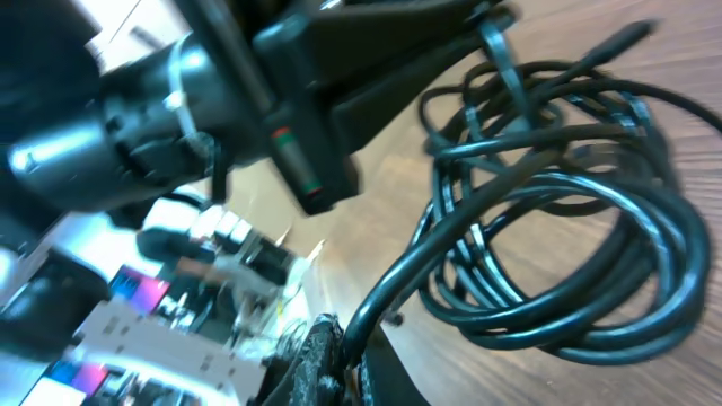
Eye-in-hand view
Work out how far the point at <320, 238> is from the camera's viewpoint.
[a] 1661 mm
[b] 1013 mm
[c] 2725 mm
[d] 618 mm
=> b
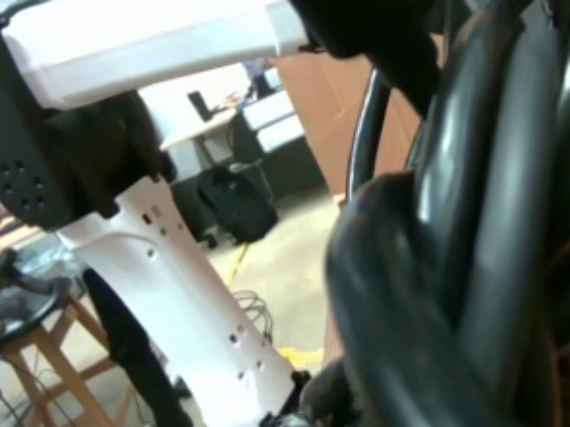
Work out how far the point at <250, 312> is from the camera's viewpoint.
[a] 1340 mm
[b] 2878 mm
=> b
